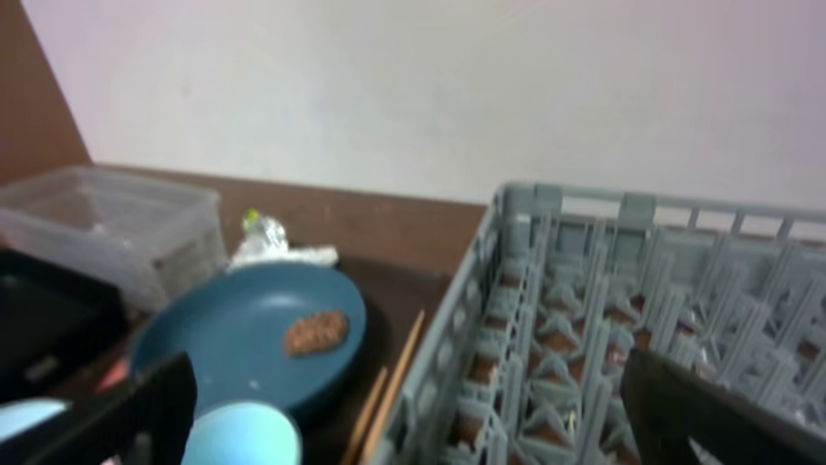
Operator here: in the gripper camera, should I jog up or down to aim at the light-blue cup near <241, 434>?
A: up
B: down
B: down
Where's the dark-blue plate near <225, 323> relative to the claw, left or right?
A: right
B: left
B: left
How far in front of the tool tip does the dark-blue plate near <225, 323> sit along the tool axis, ignoring sideways offset?
A: 0.027 meters
B: 0.128 meters
C: 0.059 meters
D: 0.277 meters
D: 0.277 meters
From the fingertips, how far forward (along the gripper axis) is the light-blue cup near <241, 434>?
A: 0.284 meters
B: 0.106 meters
C: 0.173 meters
D: 0.466 meters
B: 0.106 meters
